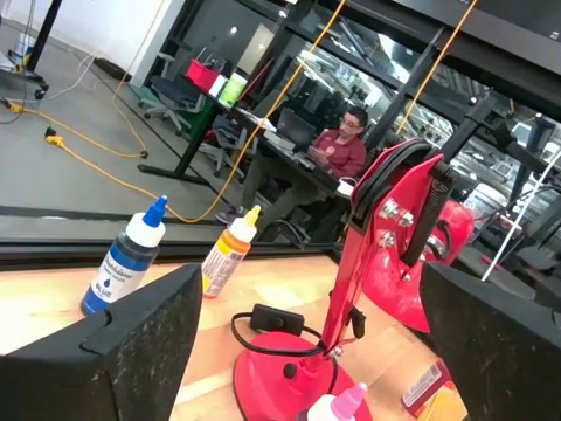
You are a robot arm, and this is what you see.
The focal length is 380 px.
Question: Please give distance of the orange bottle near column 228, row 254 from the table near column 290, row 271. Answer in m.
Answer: 0.246 metres.

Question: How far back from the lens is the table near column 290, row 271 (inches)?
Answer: 25.3 inches.

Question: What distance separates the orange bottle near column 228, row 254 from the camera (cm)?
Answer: 41.6 centimetres.

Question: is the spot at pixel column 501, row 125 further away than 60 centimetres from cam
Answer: Yes.

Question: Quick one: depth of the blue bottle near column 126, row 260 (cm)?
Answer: 29.0 centimetres.

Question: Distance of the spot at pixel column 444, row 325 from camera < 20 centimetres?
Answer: Yes.

